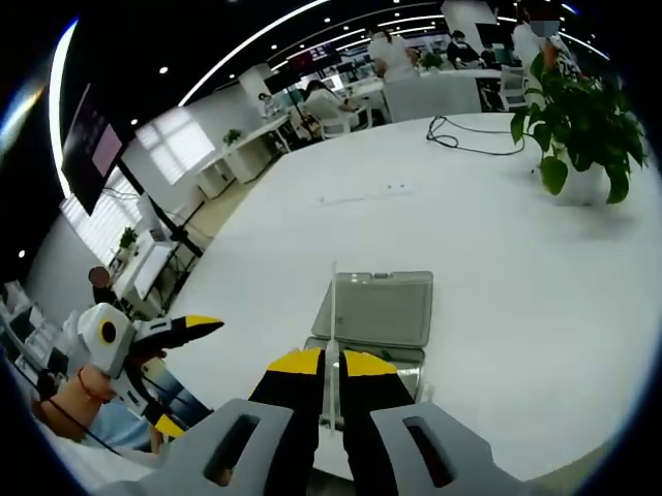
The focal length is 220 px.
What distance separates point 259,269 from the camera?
0.529 meters

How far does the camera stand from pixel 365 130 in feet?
3.083

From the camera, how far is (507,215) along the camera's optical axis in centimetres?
32.0

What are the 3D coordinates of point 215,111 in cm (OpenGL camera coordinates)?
(-311.7, 383.3, -437.1)

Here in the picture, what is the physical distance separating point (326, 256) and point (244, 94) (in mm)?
7074

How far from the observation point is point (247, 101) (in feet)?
16.667

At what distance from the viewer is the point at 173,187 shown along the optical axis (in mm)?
3809

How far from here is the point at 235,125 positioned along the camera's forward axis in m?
4.911

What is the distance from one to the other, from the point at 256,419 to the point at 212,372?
43.6 centimetres

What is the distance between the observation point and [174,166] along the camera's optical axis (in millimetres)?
3763

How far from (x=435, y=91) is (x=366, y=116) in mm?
1266

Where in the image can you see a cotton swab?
[332, 310]

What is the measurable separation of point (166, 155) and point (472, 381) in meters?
5.688

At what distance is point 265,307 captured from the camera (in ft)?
1.412

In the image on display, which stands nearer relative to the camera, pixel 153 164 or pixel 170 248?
pixel 170 248

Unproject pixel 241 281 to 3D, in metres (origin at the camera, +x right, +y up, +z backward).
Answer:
(-0.230, -0.073, -0.525)

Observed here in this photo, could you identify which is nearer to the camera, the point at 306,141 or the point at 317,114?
the point at 317,114

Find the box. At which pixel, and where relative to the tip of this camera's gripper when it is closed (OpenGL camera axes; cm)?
(378,304), offset (6.4, -1.3, -18.3)
